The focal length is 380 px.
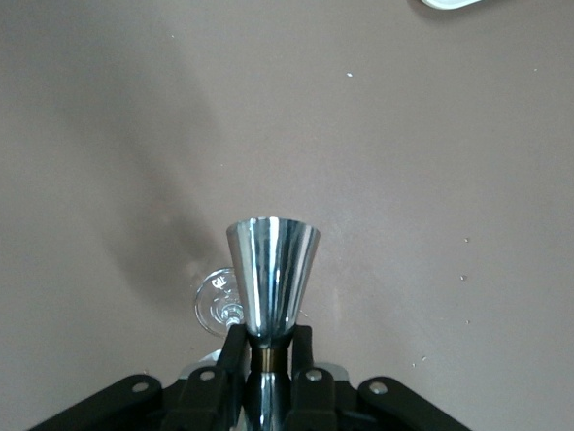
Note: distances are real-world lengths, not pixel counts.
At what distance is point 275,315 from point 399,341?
0.272m

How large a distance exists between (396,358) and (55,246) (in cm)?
33.1

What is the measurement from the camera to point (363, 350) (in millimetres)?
371

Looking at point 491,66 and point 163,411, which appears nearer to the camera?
point 163,411

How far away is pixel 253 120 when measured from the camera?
30.3 centimetres

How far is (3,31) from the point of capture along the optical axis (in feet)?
0.870

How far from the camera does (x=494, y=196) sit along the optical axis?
34.9 cm

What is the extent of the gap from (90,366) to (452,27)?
0.426 meters

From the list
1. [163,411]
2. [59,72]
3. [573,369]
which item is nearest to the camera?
[163,411]

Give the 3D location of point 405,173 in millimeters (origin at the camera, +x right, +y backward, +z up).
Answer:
(105, -331, 37)

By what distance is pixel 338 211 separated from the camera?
1.087ft

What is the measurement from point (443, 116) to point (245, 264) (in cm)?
25.1

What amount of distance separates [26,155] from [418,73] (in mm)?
315

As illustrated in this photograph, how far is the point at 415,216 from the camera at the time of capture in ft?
1.124

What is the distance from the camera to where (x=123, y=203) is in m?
0.305

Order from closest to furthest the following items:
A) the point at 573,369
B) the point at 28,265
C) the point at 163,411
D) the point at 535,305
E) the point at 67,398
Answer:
the point at 163,411 → the point at 28,265 → the point at 67,398 → the point at 535,305 → the point at 573,369

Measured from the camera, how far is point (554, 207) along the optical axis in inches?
14.17

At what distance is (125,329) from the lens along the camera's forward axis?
33.2cm

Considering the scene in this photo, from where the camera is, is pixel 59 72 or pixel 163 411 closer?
pixel 163 411

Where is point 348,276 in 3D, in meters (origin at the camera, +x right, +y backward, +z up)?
(0.057, -0.349, -0.056)

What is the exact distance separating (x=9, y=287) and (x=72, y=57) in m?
0.191

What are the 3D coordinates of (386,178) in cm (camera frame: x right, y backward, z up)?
(8.7, -33.0, 3.3)

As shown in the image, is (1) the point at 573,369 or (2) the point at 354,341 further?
(1) the point at 573,369
